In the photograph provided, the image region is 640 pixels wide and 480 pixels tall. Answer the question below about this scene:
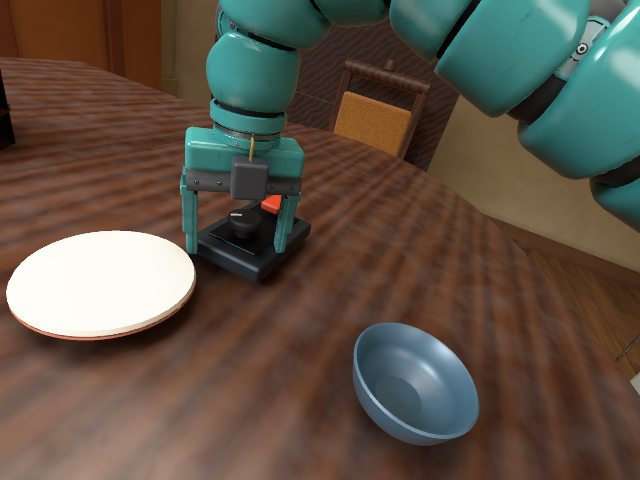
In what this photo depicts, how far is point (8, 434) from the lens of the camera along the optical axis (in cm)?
20.9

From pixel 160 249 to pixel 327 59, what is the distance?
1897 millimetres

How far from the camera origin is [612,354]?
179.8cm

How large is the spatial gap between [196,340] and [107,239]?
14.7cm

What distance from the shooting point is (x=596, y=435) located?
331mm

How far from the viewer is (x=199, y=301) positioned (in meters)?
0.343

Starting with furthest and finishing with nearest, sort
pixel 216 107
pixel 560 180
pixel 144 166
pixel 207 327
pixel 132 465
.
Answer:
pixel 560 180 → pixel 144 166 → pixel 207 327 → pixel 216 107 → pixel 132 465

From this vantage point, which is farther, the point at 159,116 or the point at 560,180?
the point at 560,180

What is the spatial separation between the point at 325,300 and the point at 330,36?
6.245ft

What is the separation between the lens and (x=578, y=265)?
271.3 cm

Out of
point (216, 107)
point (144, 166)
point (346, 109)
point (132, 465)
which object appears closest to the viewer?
point (132, 465)

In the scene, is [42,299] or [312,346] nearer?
[42,299]

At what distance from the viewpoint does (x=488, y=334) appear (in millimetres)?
423

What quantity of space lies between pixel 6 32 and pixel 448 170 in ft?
10.383

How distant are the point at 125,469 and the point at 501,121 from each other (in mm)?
3034

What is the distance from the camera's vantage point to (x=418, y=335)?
1.065 feet

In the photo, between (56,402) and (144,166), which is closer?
(56,402)

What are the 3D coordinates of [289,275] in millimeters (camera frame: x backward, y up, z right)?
(-418, -45, -39)

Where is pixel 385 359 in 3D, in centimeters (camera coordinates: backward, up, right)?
(-32.4, -11.8, 6.5)

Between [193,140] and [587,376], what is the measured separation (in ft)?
1.710

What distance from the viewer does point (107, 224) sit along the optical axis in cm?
41.2

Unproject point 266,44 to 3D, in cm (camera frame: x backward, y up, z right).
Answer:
(-25.2, 15.0, -4.1)

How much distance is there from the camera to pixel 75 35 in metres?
2.299
